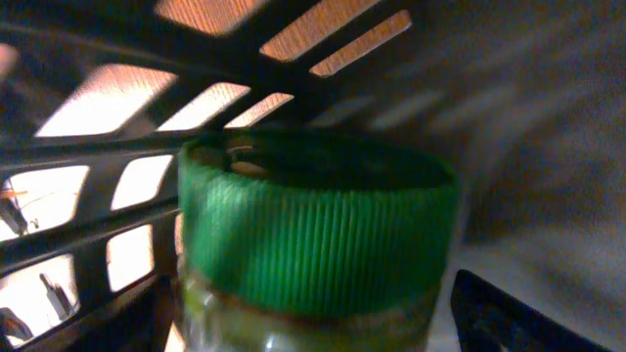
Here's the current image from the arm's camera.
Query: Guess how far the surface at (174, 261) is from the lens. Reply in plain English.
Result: Depth: 112 millimeters.
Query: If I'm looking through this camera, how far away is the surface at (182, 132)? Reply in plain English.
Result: Depth: 78 millimeters.
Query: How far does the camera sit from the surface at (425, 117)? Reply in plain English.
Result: Roughly 99 millimeters from the viewpoint.
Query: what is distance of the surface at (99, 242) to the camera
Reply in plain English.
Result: I'd say 85 millimeters.
